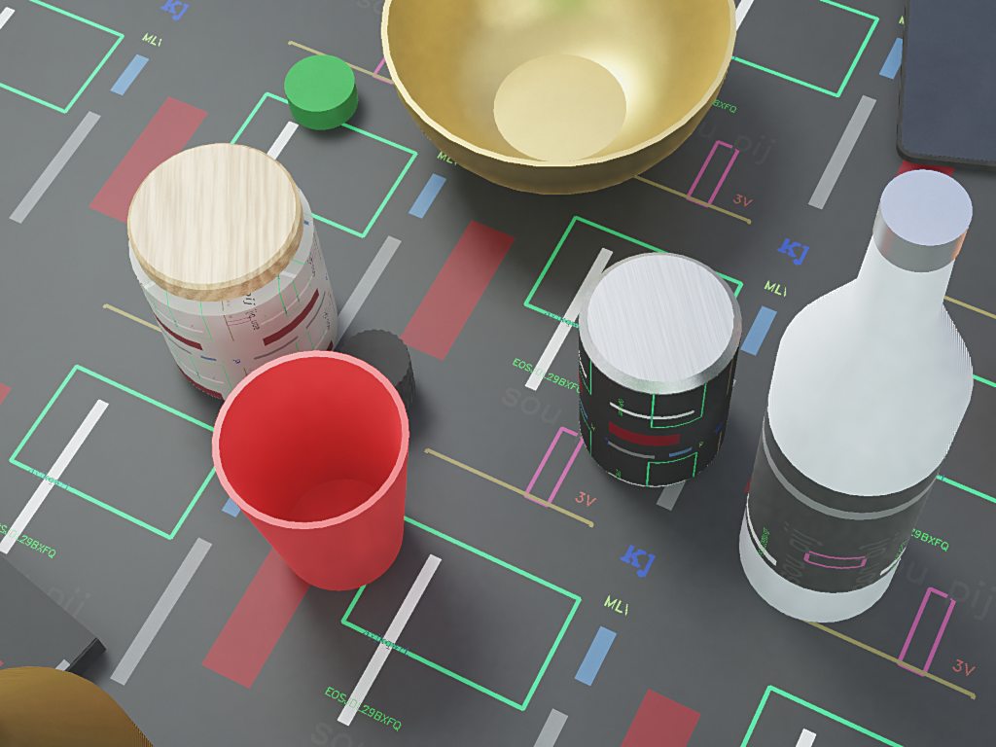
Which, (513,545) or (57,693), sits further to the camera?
(513,545)

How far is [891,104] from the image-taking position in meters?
0.948

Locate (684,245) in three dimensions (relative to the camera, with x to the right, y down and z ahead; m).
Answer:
(0.100, -0.069, 0.911)

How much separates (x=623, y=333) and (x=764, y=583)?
0.465ft

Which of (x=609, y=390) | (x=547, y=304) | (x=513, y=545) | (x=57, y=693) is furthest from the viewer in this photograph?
(x=547, y=304)

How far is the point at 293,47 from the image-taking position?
3.238 feet

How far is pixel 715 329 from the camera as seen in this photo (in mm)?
760

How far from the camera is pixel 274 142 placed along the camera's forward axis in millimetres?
955

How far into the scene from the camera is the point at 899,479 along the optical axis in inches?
26.15

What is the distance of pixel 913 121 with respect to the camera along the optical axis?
93.2 centimetres

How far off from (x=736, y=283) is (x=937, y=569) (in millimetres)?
185

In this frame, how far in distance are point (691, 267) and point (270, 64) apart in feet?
1.078

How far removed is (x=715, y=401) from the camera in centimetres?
77.9

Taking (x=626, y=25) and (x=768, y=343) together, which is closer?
(x=768, y=343)

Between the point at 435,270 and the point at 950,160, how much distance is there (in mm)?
287

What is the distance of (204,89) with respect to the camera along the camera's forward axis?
0.975 metres

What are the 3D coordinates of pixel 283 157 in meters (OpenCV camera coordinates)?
(-0.121, -0.122, 0.950)
